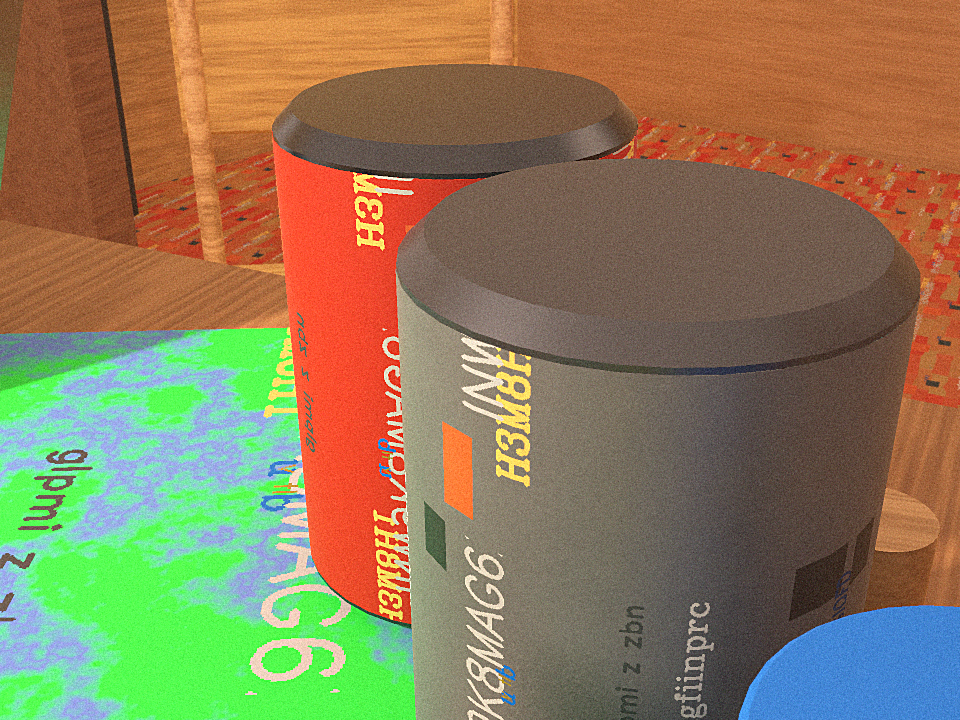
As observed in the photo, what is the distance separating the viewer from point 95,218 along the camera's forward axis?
2081mm

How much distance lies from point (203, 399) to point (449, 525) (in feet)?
0.672

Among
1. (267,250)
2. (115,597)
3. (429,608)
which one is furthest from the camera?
(267,250)

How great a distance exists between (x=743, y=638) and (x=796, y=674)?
3.9cm

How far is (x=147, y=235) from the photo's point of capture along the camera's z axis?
9.661 feet

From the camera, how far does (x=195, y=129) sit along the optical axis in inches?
55.55

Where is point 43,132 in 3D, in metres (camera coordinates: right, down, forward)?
(-0.784, -0.408, 2.047)

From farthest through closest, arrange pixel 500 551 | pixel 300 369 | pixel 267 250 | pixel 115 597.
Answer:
pixel 267 250 → pixel 115 597 → pixel 300 369 → pixel 500 551

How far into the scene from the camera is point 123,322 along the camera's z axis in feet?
1.317

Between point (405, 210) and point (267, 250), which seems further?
point (267, 250)

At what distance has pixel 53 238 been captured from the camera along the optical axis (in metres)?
0.477

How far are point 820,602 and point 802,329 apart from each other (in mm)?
43

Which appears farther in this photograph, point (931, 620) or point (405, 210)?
point (405, 210)

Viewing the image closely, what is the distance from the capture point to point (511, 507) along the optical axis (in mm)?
149

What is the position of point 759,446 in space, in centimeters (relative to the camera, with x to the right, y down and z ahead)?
(3.4, 1.0, 13.8)

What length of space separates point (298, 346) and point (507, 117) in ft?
0.210

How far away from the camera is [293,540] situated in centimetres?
28.3

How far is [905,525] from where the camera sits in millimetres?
237

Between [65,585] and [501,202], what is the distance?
15.8 centimetres

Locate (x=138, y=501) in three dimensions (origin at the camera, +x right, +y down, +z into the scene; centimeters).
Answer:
(-8.9, 3.7, 29.9)

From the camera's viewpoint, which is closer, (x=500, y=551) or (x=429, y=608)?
(x=500, y=551)

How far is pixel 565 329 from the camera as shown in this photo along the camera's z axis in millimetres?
136

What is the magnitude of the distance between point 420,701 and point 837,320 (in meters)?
0.096
